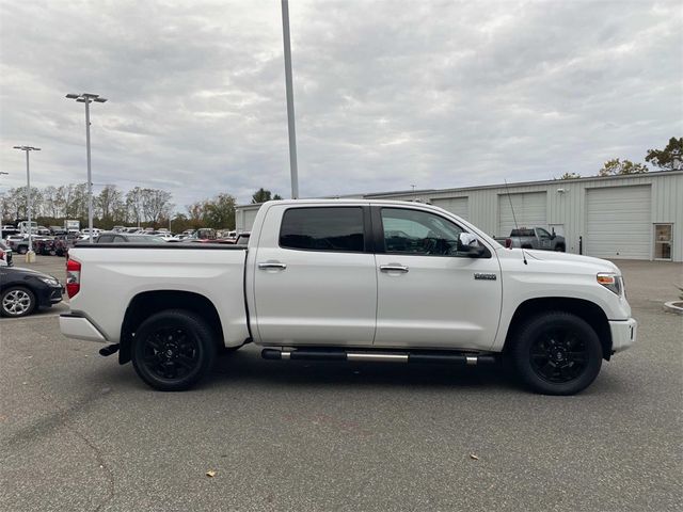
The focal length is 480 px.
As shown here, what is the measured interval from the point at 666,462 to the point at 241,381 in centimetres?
387

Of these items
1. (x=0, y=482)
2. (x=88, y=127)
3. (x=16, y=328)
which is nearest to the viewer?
(x=0, y=482)

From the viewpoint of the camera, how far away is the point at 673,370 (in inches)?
220

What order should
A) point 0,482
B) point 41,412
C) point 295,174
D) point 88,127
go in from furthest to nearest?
1. point 88,127
2. point 295,174
3. point 41,412
4. point 0,482

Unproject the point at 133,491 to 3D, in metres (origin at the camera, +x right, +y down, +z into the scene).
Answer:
(-1.31, 1.48, 3.03)

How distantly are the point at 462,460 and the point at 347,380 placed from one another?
6.57 feet

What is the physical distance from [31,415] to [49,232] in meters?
70.3

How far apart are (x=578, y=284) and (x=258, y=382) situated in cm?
342

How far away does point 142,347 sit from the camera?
4891 millimetres

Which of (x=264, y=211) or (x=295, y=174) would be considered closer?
(x=264, y=211)

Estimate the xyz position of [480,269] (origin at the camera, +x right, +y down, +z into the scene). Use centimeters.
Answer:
(135, 13, 467)

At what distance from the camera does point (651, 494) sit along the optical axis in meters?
3.01

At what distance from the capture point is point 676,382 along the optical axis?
17.0 feet

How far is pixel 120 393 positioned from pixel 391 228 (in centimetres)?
321

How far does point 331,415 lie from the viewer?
14.0ft

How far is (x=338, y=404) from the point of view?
4.52 metres

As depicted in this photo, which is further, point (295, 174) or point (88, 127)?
point (88, 127)

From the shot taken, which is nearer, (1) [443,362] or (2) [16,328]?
(1) [443,362]

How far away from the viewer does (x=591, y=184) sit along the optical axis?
27078 mm

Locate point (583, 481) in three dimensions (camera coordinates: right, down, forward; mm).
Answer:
(1586, 1481, 3160)

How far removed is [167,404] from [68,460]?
1134 millimetres

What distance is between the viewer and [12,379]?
5.36m

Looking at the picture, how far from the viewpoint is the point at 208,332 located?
4848mm
